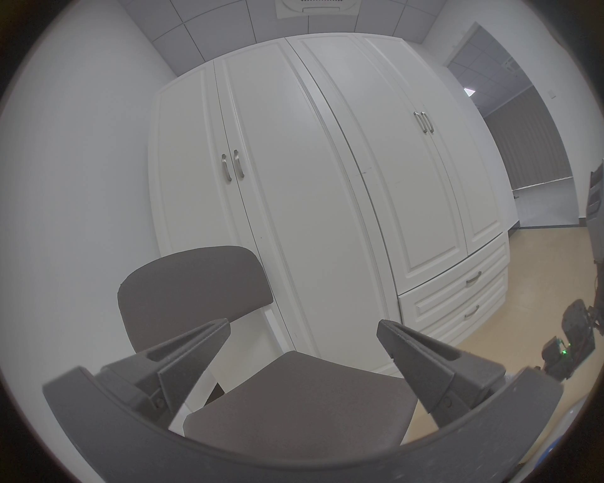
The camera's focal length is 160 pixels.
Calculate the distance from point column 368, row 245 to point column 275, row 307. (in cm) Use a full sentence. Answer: The direct distance between point column 368, row 245 and point column 275, row 307 works out to 36.6 cm.
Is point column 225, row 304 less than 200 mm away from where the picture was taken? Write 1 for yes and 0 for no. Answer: 0
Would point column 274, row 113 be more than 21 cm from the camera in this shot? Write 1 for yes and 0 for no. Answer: 1
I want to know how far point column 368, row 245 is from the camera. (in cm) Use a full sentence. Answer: Measured from the camera, point column 368, row 245 is 50.6 cm away.
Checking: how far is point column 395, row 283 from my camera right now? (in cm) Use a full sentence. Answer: The z-distance from the camera to point column 395, row 283 is 50.8 cm.
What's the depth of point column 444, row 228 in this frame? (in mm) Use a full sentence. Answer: Point column 444, row 228 sits 505 mm from the camera.
